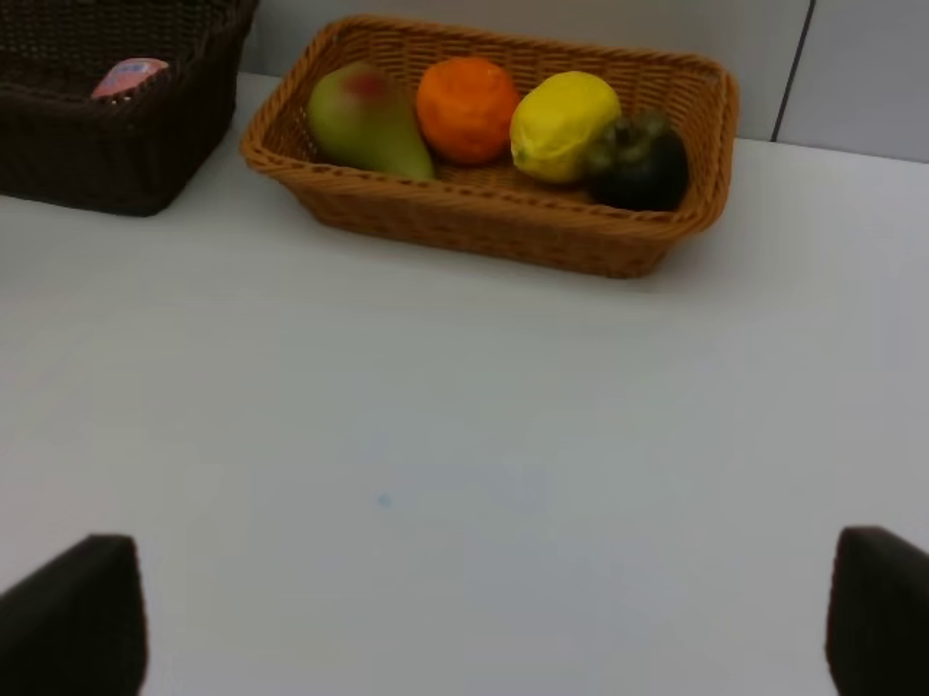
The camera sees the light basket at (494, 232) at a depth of 53 cm.
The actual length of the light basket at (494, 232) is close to 30 cm.
